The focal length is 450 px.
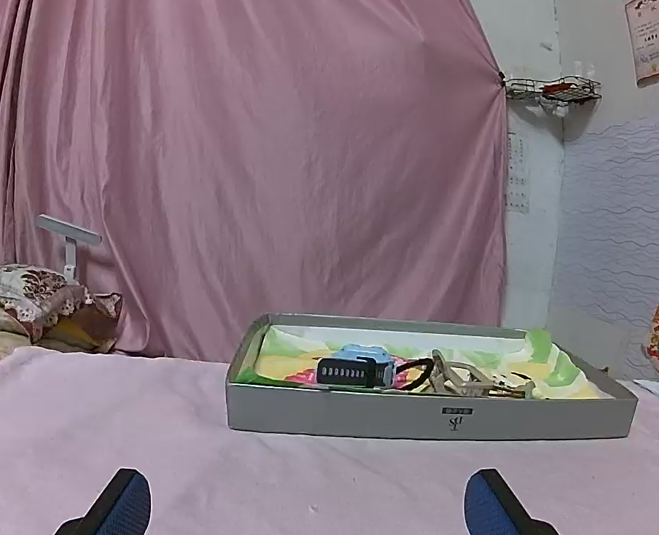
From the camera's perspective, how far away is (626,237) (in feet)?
3.471

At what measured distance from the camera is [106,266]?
1301 millimetres

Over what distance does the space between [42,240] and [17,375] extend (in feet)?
3.802

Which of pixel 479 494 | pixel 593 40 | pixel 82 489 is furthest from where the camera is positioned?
pixel 593 40

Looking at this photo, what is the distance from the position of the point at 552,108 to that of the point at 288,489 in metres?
1.578

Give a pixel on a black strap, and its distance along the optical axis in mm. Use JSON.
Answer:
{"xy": [356, 369], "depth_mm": 309}

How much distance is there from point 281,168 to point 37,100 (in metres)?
0.885

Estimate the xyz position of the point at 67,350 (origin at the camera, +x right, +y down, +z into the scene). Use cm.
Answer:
(-69.5, 19.4, 103.0)

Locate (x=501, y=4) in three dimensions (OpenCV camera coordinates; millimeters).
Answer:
(616, -980, 1337)

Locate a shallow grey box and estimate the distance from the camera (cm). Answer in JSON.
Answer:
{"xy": [432, 422], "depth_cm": 30.1}

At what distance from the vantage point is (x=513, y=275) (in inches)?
56.67

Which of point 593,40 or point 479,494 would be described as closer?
point 479,494

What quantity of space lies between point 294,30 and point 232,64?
0.714 ft

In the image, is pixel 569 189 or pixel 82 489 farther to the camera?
pixel 569 189

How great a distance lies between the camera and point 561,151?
4.619 feet

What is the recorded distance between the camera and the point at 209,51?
1276mm

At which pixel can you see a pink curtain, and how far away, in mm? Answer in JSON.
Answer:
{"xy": [192, 119], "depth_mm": 1308}

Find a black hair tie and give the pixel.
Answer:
(414, 372)

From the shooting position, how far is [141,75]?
4.173 ft

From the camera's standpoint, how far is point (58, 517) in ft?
0.566

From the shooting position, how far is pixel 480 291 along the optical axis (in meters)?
1.412
